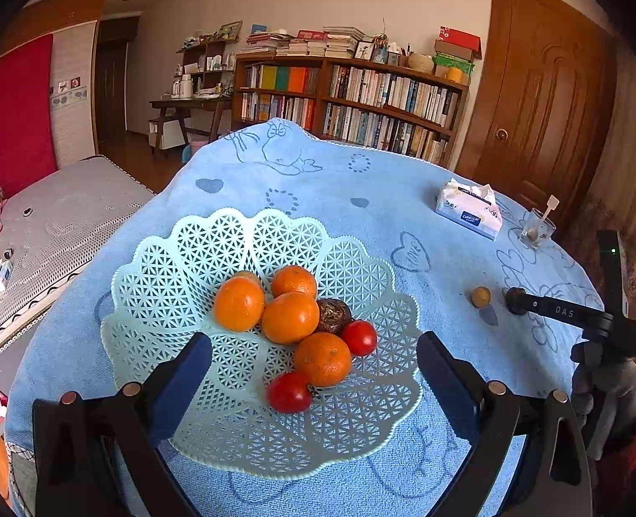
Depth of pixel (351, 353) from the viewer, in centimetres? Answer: 17.7 cm
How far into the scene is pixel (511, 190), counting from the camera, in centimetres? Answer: 115.3 cm
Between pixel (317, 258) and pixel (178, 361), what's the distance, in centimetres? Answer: 17.5 cm
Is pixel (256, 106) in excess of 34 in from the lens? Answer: yes
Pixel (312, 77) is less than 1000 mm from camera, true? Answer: no
